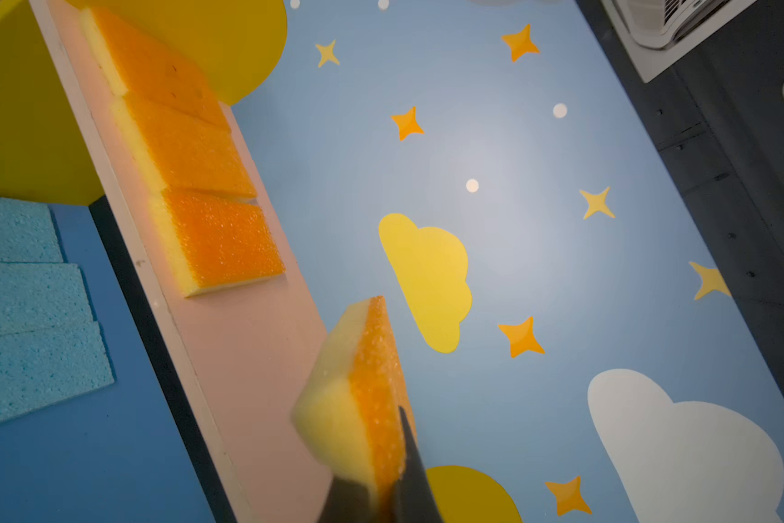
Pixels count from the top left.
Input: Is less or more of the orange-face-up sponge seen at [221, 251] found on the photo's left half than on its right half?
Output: More.
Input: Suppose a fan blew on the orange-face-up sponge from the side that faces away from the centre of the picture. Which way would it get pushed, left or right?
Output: Right.
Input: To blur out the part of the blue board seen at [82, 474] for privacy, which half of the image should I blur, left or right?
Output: Left.
